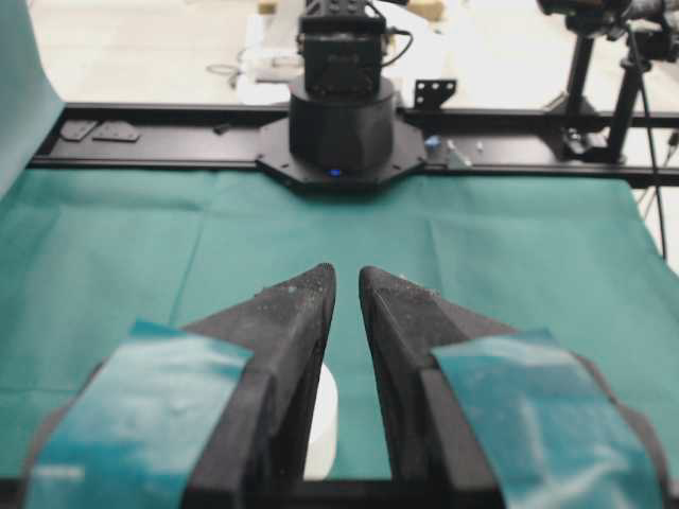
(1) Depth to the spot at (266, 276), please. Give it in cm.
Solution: 65.1 cm.
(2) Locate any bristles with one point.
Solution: Bristles not visible.
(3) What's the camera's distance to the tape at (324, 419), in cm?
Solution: 44.0 cm.
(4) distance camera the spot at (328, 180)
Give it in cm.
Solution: 75.9 cm.
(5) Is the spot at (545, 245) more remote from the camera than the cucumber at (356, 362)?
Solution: Not in frame.
